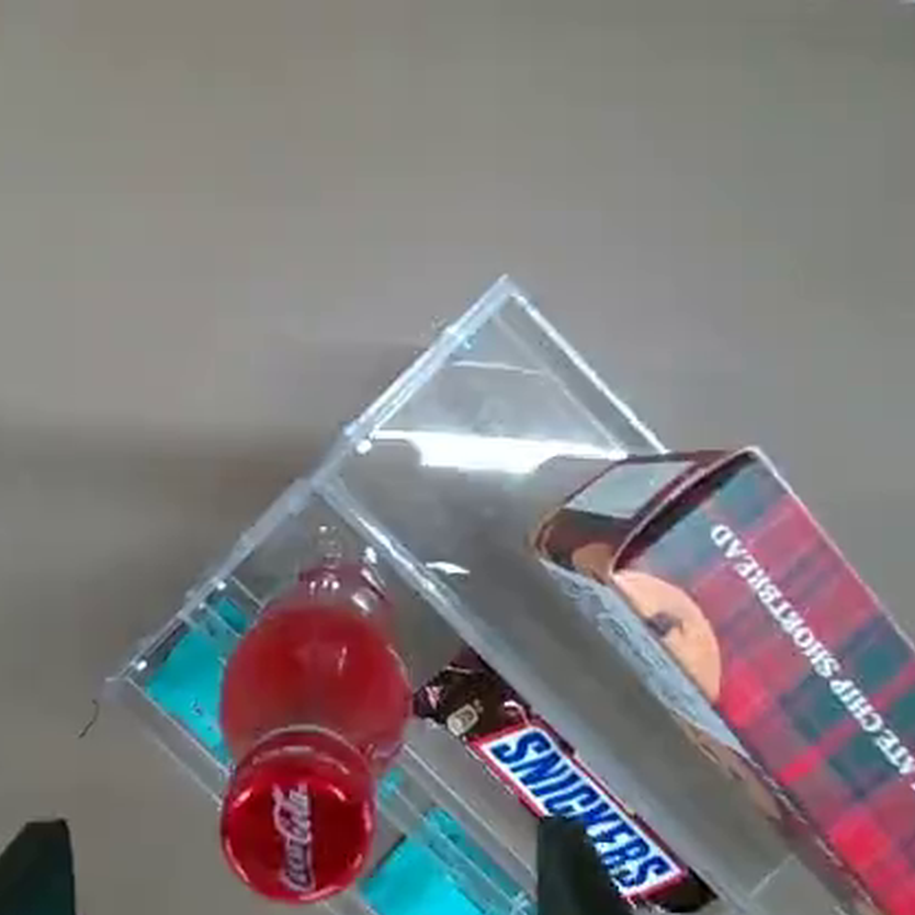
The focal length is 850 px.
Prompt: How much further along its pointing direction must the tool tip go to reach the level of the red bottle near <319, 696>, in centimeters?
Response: It's 3.6 centimeters.

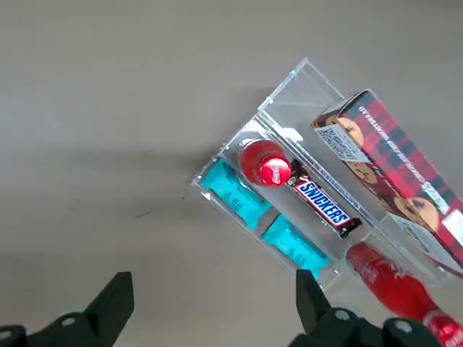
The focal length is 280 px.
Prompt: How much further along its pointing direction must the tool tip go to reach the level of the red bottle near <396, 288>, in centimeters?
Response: It's 15.7 centimeters.

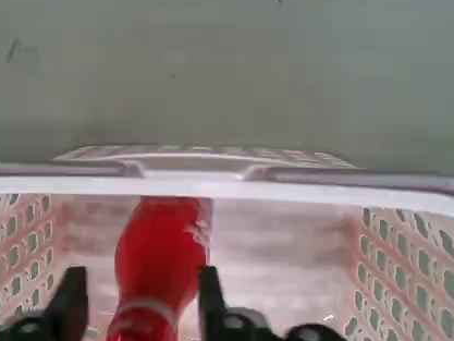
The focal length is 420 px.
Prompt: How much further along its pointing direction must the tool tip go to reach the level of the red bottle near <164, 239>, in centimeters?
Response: It's 1.3 centimeters.

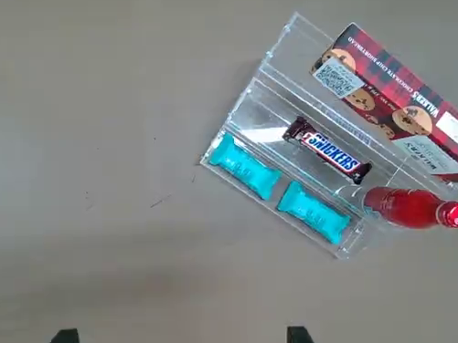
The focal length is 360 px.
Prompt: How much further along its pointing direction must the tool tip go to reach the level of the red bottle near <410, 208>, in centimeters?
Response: It's 29.3 centimeters.

